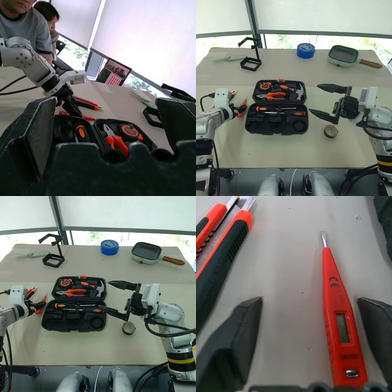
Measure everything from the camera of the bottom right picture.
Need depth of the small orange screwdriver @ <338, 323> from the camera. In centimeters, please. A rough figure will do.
Around 9 centimeters
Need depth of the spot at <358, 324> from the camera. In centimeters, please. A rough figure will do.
Around 10 centimeters
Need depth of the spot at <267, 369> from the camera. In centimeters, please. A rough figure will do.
Around 9 centimeters
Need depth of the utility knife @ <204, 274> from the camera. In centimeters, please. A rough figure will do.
Around 9 centimeters
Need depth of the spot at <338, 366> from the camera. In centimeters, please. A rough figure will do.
Around 8 centimeters
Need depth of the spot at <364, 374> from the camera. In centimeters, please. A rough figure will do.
Around 8 centimeters
